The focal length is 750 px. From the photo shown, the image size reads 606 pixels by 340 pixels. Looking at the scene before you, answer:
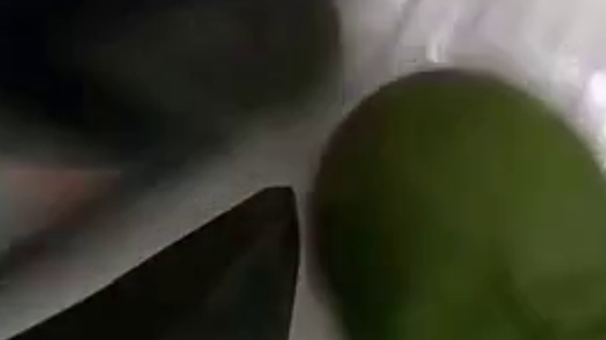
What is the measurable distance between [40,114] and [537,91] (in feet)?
0.293

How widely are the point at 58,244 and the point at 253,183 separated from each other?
0.120 ft

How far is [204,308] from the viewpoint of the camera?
0.077 meters

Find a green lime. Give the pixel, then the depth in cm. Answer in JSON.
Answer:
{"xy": [475, 255], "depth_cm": 10.0}

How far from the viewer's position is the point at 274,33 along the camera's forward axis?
137 mm

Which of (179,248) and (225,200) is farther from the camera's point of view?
(225,200)

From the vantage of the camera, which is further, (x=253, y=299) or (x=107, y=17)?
(x=107, y=17)

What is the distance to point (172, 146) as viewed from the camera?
0.142 metres

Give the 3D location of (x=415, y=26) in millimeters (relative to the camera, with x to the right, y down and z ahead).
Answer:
(21, -27, 137)

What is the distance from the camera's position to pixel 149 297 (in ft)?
0.254

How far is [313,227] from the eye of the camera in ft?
0.424

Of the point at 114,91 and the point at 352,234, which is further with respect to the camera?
the point at 114,91

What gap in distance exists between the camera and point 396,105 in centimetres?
11.7

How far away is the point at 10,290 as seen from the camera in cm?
14.7

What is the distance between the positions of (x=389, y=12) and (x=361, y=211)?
44mm

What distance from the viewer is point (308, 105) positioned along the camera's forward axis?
0.454 feet

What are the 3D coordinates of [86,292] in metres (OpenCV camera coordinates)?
(-0.037, 0.021, 0.144)

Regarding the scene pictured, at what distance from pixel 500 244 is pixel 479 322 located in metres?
0.011
